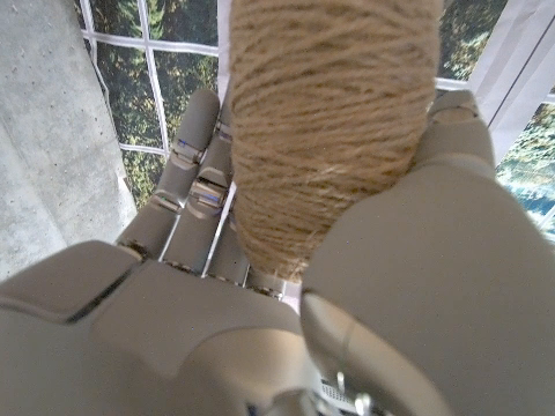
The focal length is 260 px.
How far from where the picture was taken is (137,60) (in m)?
0.46

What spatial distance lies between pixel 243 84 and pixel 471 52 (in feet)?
1.45

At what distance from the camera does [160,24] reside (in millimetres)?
423

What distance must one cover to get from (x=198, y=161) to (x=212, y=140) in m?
0.01

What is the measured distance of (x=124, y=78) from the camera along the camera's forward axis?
1.560 feet

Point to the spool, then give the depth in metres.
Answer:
(330, 127), 0.067 metres

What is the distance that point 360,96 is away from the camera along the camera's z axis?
65 millimetres

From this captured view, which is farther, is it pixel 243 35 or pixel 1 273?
pixel 1 273

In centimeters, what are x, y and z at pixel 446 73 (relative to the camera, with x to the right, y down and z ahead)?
(24.0, -17.8, 39.9)

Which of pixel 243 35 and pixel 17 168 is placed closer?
pixel 243 35

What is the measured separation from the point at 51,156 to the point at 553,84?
0.84 meters

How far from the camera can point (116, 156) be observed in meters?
0.67

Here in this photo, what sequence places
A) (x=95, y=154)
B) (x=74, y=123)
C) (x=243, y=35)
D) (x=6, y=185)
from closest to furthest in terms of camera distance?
(x=243, y=35) → (x=6, y=185) → (x=74, y=123) → (x=95, y=154)

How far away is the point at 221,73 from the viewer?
0.46 metres

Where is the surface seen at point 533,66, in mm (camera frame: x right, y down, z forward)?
(336, -173, 380)

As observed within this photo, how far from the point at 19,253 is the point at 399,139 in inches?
26.14

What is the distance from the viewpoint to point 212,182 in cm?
10.7

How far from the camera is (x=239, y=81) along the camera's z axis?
74mm
